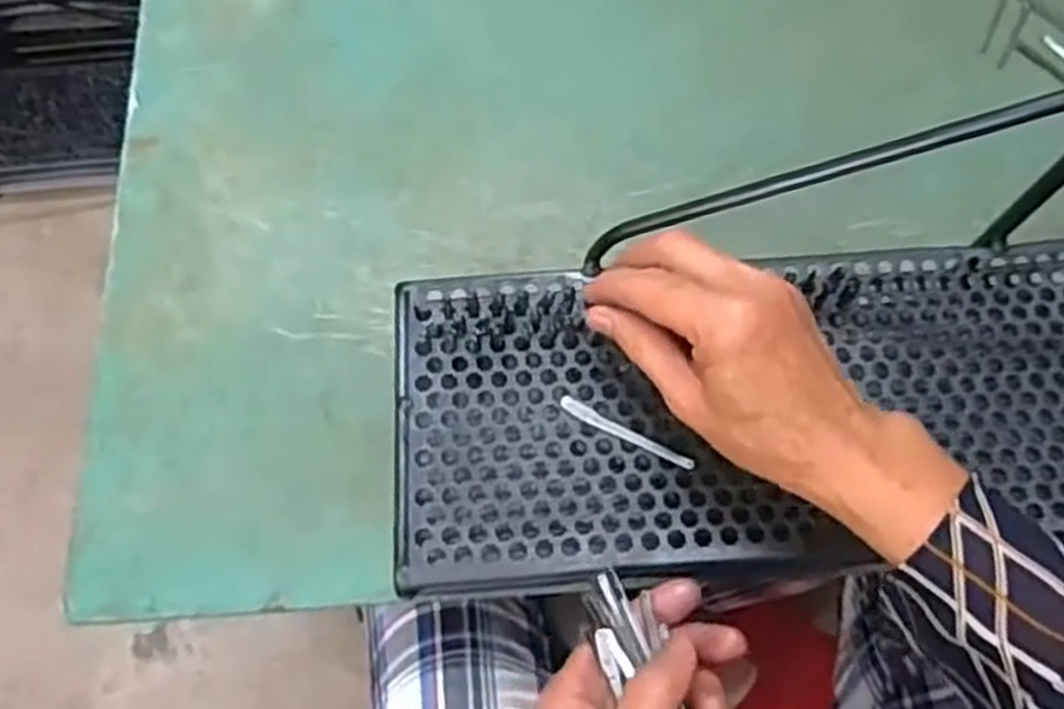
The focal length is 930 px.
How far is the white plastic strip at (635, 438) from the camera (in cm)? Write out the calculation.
Endpoints: (558, 400), (692, 470)
True span ≈ 7.0 cm
Span in the image = √((692 − 558)² + (470 − 400)²) = 151 px
Depth = focal length × true span ÷ span in the image = 930 × 7.0 ÷ 151 = 43.1 cm
